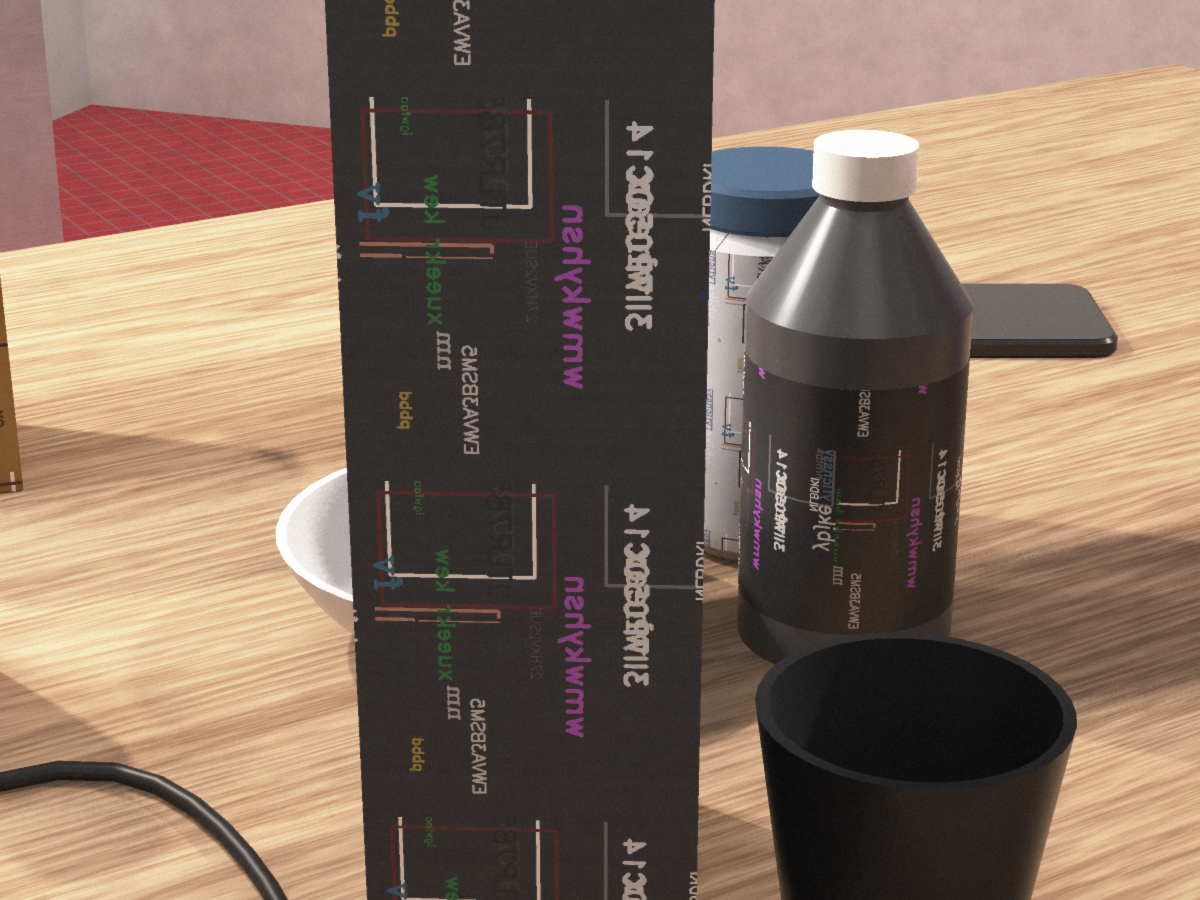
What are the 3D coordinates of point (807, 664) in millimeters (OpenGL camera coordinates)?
(49, -51, -532)

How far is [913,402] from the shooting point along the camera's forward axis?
0.645 m

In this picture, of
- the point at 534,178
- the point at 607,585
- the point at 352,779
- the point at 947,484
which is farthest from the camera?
the point at 947,484

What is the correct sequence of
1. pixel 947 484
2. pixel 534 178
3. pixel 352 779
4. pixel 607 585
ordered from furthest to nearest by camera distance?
pixel 947 484 > pixel 352 779 > pixel 607 585 > pixel 534 178

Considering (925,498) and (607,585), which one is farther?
(925,498)

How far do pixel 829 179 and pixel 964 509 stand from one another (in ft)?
0.624

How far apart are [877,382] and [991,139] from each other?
0.647 m

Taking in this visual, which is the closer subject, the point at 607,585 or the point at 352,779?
the point at 607,585

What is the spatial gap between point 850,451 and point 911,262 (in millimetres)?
57

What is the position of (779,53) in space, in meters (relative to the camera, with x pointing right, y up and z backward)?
(0.354, 0.781, -4.440)

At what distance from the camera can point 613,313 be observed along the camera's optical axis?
0.355 m

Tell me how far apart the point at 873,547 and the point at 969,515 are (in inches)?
5.36

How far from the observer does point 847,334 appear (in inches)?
25.03

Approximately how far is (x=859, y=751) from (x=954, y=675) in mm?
30

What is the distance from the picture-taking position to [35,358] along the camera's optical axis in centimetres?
93.1

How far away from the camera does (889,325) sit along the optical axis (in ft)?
2.087

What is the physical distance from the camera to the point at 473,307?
35.6 cm

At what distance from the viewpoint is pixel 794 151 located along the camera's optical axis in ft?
2.438

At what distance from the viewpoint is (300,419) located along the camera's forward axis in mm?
869

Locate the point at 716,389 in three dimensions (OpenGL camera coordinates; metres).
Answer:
(0.038, 0.020, -0.727)

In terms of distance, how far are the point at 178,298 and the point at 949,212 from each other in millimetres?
385

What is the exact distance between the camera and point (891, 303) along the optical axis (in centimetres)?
63.7

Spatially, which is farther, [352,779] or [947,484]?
[947,484]
